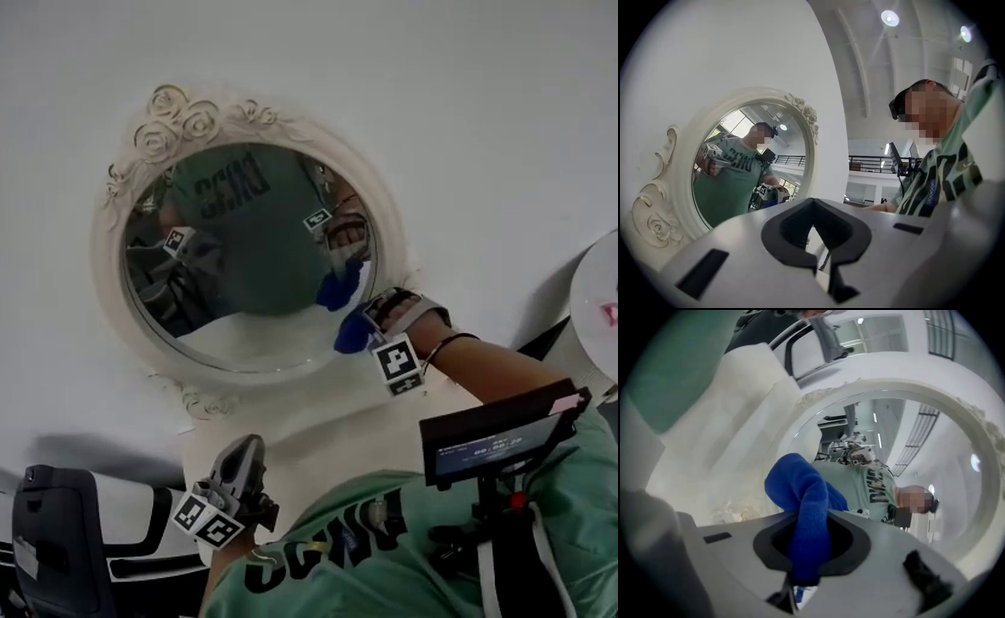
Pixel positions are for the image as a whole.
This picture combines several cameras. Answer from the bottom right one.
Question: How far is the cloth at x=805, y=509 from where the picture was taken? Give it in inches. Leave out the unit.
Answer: 3.2

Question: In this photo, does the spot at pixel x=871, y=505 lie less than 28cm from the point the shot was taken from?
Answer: No

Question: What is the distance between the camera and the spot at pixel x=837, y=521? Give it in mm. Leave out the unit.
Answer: 72

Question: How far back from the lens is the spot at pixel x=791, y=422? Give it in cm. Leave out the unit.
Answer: 27.8

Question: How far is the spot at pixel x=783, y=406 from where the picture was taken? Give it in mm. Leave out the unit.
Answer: 326

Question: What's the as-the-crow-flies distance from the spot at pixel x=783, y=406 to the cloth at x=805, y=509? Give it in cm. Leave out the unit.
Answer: 38.7

